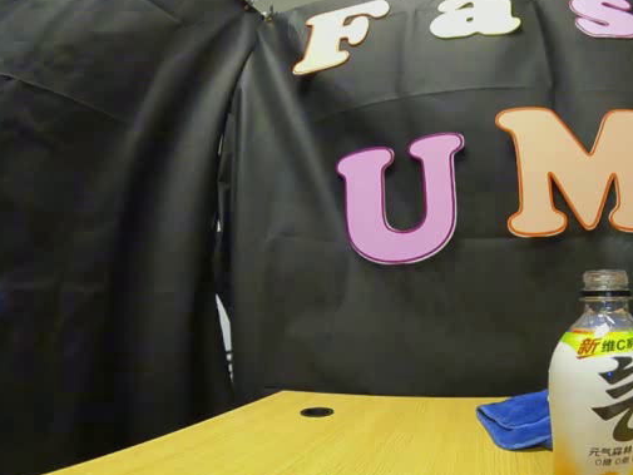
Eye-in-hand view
* **camera range to the spot at pixel (230, 30) (centimeters):** 102.4
* **closest between the spot at pixel (133, 117) and the spot at pixel (94, 347):** spot at pixel (94, 347)
* **d(the spot at pixel (256, 186), the spot at pixel (94, 347)) (centimeters):** 49.2
* **Distance (the spot at pixel (133, 117), the spot at pixel (547, 149)) (centimeters):** 84.1
* **viewer distance to the spot at pixel (202, 129) (centimeters):** 86.6
